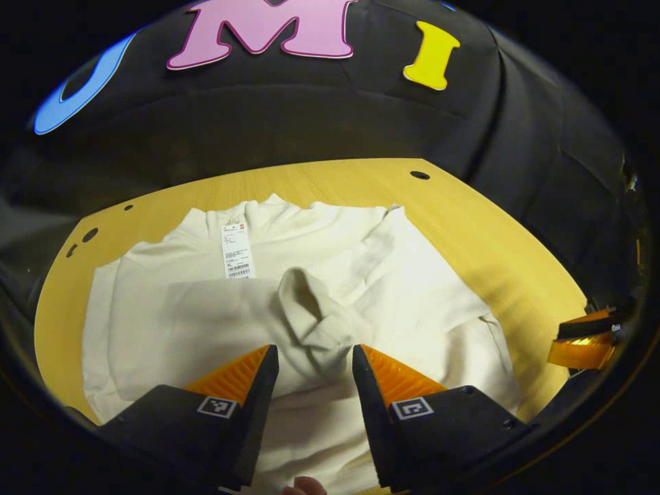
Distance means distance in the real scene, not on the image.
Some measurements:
> The spot at pixel (271, 257) to the spot at pixel (298, 414), how far?
Roughly 19.2 cm.
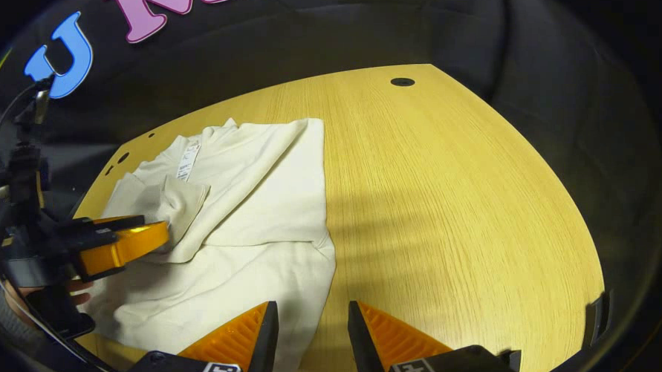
> The spot at pixel (435, 286) to the spot at pixel (152, 85), how far?
Roughly 78.4 cm.
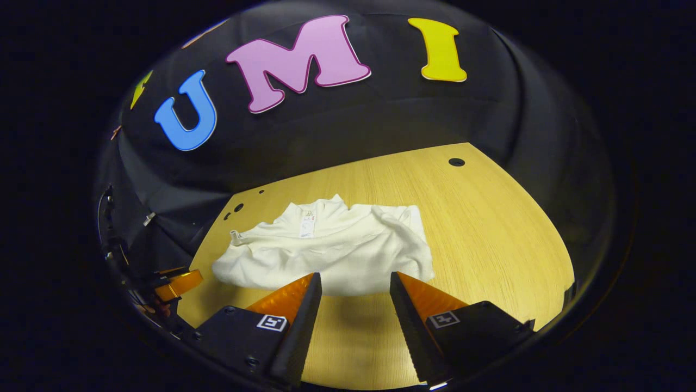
> The spot at pixel (222, 178) to the spot at pixel (205, 216), how far?
Roughly 27.7 cm.
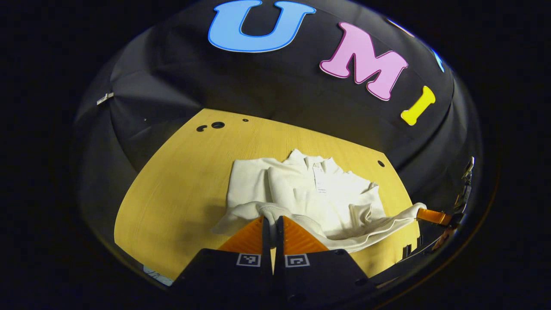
> The spot at pixel (180, 100) to the spot at pixel (231, 123), how far?
Roughly 28.2 cm.
